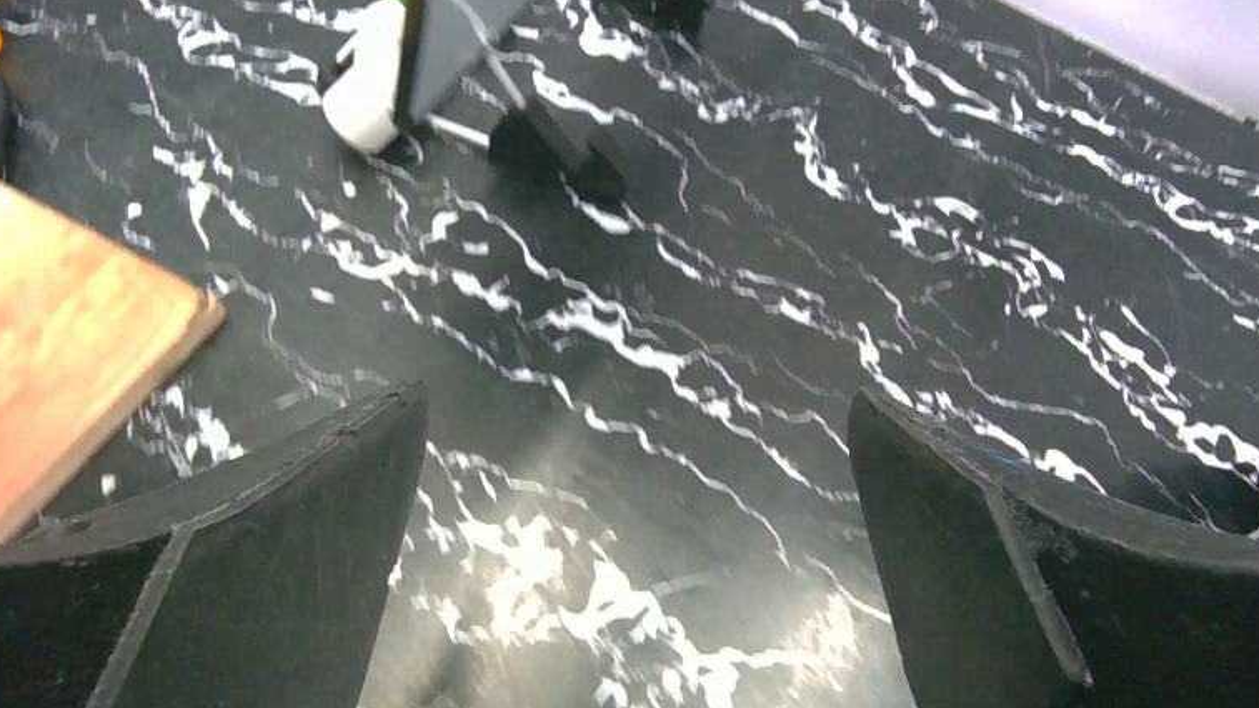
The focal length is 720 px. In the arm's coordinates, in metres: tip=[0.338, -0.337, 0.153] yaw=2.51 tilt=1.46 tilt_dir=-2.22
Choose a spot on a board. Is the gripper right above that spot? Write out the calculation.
Board: at (80, 320)
Going straight down, the gripper lands at: (572, 571)
Offset right in the picture ~ -0.195 m
Offset up in the picture ~ 0.082 m
Picture right, in the arm's axes = (cos(yaw), sin(yaw)) = (cos(2.51), sin(2.51)) = (-0.807, 0.590)
Picture up, in the arm's axes = (-sin(yaw), cos(yaw)) = (-0.590, -0.807)
Move = offset right * picture right + offset up * picture up = -0.195 * (-0.807, 0.590) + 0.082 * (-0.590, -0.807) = (0.109, -0.181) m
Target = tip + move = (0.338, -0.337) + (0.109, -0.181) = (0.447, -0.518) m
Distance to move = sqrt(0.109**2 + (-0.181)**2) = 0.211 m
Lined up (within 0.02 m)? 0.211 >= 0.02, so no
